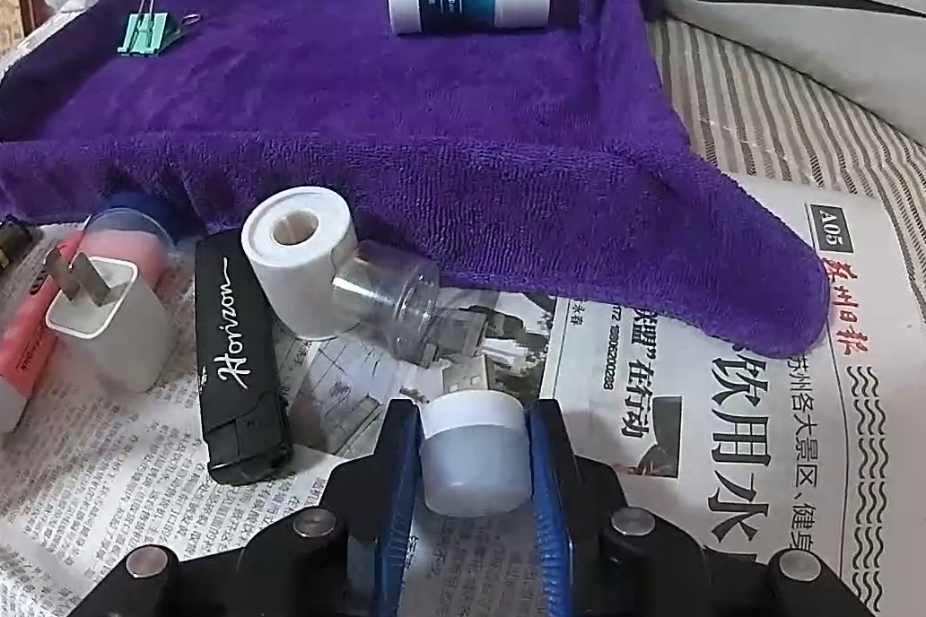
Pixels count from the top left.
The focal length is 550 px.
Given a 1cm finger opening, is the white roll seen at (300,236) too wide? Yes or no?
yes
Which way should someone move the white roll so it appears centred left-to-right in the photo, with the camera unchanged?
right
